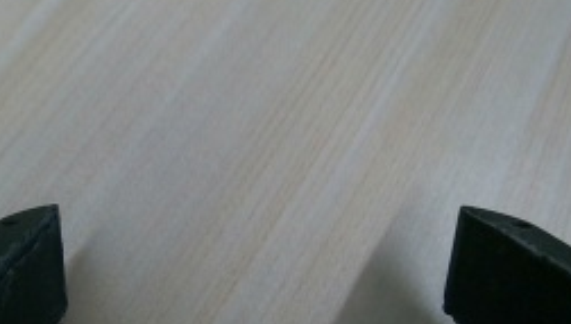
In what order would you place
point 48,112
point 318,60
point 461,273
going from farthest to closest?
point 318,60
point 48,112
point 461,273

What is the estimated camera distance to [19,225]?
0.073 meters

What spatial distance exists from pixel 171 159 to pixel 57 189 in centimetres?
2.7

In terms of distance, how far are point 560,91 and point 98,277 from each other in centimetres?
12.6

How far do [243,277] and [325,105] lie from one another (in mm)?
49

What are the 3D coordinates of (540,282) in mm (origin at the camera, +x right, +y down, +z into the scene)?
(37, 18, 77)

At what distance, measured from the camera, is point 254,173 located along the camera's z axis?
0.116 metres

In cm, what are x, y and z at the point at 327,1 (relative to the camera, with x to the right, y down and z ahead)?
(1.1, -4.4, 14.2)

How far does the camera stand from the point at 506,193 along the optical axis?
0.126m

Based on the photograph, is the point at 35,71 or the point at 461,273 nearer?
the point at 461,273

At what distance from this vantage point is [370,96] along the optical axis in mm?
131

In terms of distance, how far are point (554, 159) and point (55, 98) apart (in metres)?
0.124

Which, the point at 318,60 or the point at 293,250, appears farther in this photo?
the point at 318,60

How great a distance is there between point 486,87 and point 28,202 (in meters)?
0.118

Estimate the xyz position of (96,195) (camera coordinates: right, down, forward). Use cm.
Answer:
(-4.3, 0.8, 10.6)

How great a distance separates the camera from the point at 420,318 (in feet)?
0.358

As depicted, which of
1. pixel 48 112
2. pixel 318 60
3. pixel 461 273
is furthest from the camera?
pixel 318 60

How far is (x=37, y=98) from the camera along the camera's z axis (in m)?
0.114

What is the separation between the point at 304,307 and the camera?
105 millimetres

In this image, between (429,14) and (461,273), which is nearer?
(461,273)

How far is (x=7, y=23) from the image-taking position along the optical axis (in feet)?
0.396

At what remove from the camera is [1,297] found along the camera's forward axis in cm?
6.1

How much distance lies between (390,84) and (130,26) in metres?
0.070
